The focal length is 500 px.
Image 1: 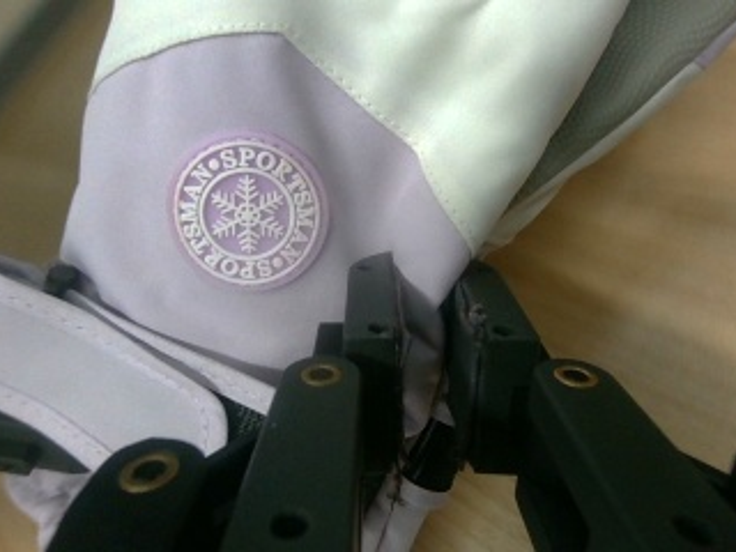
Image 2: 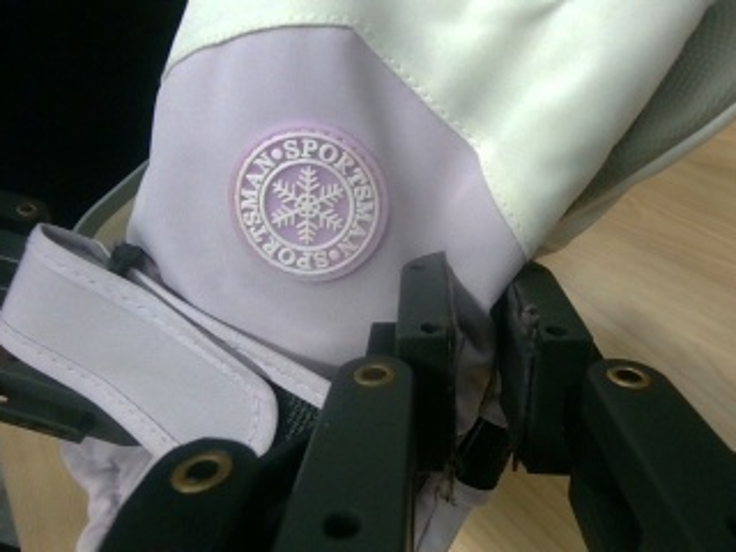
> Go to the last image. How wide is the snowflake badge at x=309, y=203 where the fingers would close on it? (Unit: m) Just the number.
0.028
